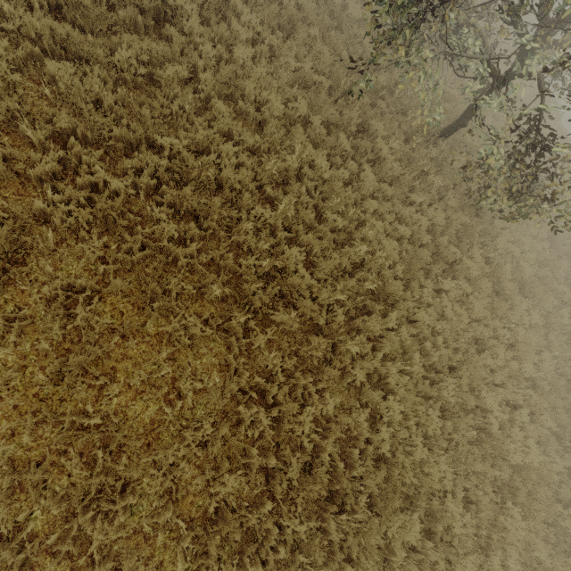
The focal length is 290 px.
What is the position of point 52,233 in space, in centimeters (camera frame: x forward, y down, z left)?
(432, -79, 353)

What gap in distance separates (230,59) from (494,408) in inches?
433

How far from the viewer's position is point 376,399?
5.56 m

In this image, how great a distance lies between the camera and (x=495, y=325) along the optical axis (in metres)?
8.72

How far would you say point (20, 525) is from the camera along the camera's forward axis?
331 centimetres

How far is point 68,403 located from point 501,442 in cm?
883

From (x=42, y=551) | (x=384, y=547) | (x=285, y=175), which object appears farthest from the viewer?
(x=285, y=175)

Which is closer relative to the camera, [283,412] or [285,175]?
[283,412]

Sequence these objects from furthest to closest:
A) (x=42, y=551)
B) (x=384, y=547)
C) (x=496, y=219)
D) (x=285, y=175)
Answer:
(x=496, y=219), (x=285, y=175), (x=384, y=547), (x=42, y=551)

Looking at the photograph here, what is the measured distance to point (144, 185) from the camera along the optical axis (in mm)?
4910

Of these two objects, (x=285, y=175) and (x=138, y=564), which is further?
(x=285, y=175)

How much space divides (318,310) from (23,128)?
5.80 metres

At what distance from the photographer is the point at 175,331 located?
470 centimetres

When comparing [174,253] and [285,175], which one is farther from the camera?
[285,175]

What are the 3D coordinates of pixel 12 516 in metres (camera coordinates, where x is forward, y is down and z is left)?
(3.30, 2.66, 3.16)

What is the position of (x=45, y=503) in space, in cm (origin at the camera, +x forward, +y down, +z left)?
(338, 258, 283)

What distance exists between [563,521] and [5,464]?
11517 millimetres

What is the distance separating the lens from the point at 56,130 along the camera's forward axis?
15.3 feet

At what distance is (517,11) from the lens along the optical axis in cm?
575

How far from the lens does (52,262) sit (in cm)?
418

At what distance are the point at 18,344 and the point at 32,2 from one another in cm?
598

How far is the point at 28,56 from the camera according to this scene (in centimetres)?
482

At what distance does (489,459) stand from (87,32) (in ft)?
40.7
